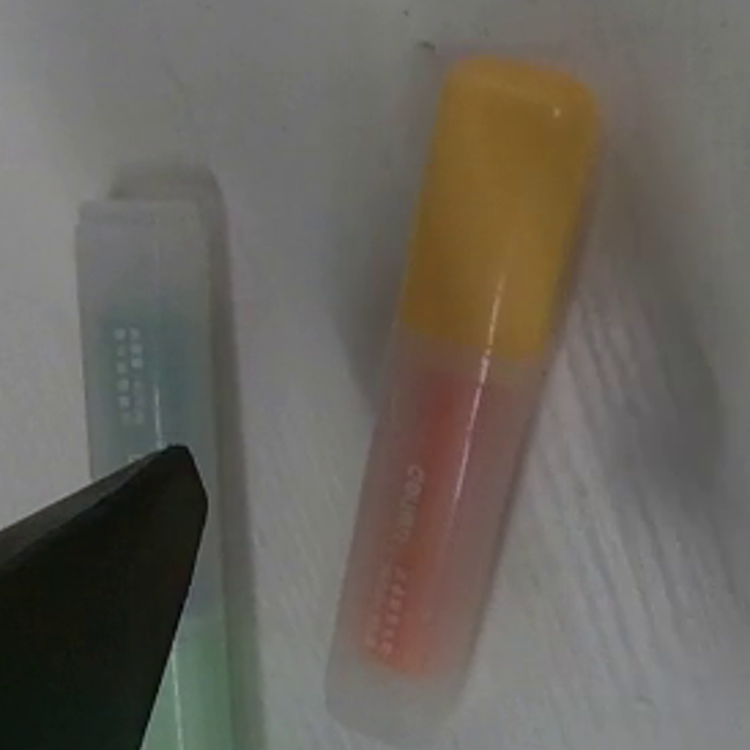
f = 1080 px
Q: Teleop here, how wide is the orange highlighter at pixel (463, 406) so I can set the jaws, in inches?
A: roughly 0.9 inches
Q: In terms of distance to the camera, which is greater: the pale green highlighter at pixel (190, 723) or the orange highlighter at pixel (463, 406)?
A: The more distant is the pale green highlighter.
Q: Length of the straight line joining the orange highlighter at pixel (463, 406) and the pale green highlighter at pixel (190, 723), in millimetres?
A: ~86 millimetres
